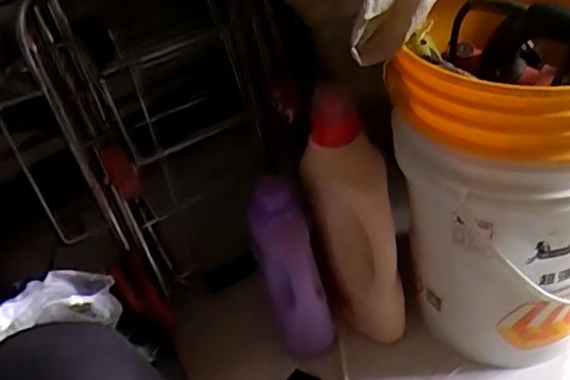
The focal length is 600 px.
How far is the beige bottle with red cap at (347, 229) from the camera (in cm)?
81.6
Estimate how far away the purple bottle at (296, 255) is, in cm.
83.1
